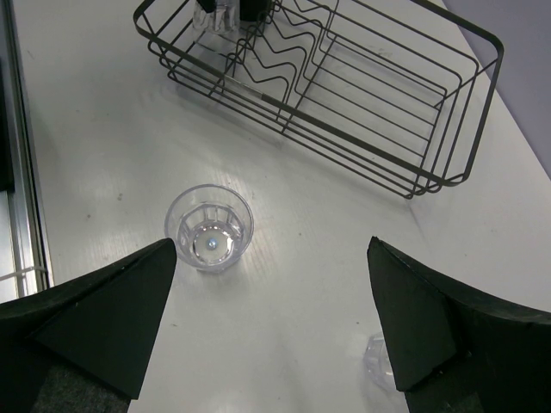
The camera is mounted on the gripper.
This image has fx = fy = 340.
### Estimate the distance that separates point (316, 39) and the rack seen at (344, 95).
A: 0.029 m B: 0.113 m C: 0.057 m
B: 0.113 m

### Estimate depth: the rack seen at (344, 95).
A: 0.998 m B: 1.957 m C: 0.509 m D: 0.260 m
C: 0.509 m

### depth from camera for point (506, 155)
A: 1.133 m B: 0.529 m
B: 0.529 m

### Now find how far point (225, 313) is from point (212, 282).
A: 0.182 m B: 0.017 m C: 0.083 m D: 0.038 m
D: 0.038 m

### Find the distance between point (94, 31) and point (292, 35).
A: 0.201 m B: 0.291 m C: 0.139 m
B: 0.291 m

